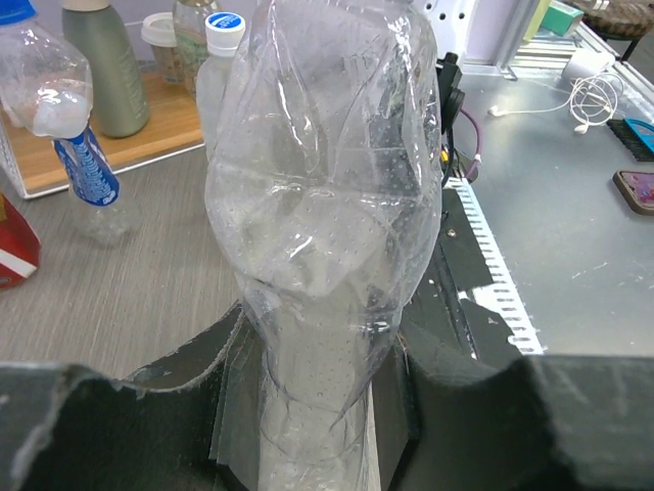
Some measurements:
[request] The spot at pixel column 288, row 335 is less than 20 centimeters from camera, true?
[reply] Yep.
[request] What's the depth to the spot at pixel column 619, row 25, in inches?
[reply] 61.0 inches.
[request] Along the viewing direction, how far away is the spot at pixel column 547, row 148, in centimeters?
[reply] 59.3 centimeters.
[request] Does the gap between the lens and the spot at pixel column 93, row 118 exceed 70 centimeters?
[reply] Nope.
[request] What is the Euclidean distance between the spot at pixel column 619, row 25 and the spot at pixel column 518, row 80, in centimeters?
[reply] 128.0 centimeters.
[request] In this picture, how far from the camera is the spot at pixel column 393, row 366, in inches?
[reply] 3.3 inches.
